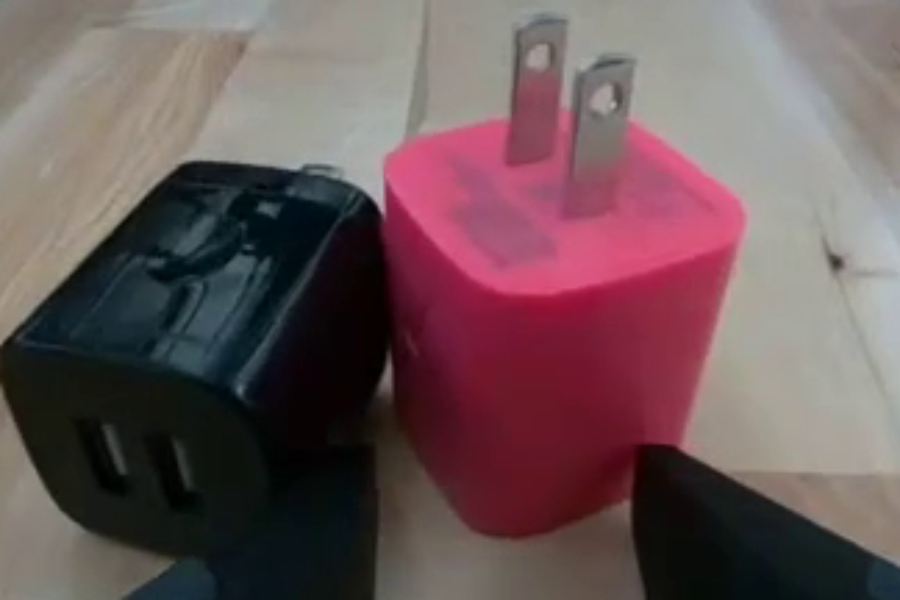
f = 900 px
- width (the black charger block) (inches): 1.3
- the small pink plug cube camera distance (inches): 3.5
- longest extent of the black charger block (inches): 2.0
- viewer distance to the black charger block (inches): 3.5
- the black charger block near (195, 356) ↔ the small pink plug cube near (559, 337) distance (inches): 1.4
